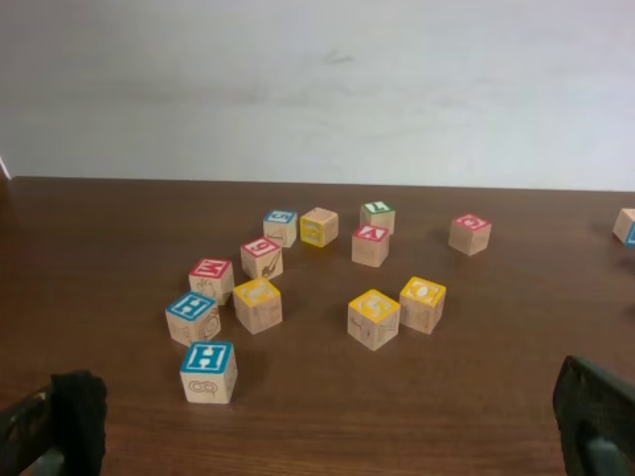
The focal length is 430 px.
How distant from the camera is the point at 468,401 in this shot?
29.7 cm

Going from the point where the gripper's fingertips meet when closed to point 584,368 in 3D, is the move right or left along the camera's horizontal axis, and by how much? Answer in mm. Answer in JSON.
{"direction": "right", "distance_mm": 54}

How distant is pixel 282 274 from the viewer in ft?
1.421

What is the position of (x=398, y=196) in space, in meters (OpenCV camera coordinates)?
(0.112, -0.058, 0.593)

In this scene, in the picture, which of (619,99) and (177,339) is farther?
(619,99)

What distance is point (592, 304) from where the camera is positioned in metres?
0.387

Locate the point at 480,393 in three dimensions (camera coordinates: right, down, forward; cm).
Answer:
(11.6, 11.0, 30.3)

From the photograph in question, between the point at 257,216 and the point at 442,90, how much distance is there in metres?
0.291

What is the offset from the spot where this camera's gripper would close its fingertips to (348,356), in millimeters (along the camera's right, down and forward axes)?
(25, 59, 241)

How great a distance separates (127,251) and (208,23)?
0.304m

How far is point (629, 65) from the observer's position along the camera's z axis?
0.523 metres

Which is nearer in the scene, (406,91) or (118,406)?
(118,406)

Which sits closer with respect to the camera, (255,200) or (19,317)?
(19,317)

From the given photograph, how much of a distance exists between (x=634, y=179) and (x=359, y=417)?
550 mm

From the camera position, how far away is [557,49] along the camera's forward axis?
1.714 feet

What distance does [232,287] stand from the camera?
0.402 meters

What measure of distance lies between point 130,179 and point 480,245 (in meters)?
0.514

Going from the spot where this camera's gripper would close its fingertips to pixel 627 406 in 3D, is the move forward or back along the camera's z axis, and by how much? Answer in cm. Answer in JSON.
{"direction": "back", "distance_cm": 2.3}

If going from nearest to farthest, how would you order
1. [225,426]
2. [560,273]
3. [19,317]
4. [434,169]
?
[225,426], [19,317], [560,273], [434,169]

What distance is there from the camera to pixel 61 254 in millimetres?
475

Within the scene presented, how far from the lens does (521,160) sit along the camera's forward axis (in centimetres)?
59.4

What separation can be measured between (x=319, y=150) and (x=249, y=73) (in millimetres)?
139

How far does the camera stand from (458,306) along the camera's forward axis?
38.7 cm

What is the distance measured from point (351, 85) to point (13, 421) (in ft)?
1.817

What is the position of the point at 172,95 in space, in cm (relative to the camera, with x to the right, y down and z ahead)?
(-20.0, -19.7, 59.2)

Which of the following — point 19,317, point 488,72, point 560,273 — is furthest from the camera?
point 488,72

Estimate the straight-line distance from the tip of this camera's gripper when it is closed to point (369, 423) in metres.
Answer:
0.210
